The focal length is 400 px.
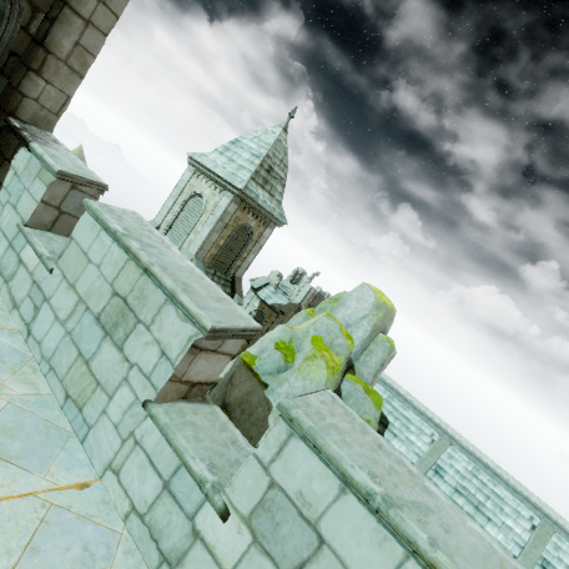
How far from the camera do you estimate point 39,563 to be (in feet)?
7.97

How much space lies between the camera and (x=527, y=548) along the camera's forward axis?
19987 mm

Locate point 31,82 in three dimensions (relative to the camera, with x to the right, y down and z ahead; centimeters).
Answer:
(-372, -296, 582)

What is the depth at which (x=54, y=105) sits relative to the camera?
6169 mm

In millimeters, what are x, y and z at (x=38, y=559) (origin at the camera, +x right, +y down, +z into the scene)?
(-1566, 1747, 2443)

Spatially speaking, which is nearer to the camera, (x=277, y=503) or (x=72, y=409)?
(x=277, y=503)

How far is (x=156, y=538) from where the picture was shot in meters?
2.89

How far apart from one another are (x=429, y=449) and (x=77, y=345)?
944 inches

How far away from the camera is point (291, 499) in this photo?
98.4 inches

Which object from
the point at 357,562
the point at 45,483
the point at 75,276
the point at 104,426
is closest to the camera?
the point at 357,562

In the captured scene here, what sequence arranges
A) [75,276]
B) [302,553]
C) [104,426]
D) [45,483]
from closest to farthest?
[302,553], [45,483], [104,426], [75,276]

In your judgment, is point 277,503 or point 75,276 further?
point 75,276

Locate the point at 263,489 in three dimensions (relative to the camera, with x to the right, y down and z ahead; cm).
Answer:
(-14, 135, 259)

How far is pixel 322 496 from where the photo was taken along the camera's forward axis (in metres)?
2.41

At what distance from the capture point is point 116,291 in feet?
12.3

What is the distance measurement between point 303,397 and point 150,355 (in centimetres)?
139

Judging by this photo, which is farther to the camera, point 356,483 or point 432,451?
point 432,451

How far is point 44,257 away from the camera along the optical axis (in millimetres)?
4448

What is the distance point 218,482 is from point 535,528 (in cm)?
2492

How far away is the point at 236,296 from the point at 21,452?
2390cm

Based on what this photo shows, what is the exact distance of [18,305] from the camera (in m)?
4.51

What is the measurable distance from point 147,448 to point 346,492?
1.65 meters

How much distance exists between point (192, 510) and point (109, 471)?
931 mm
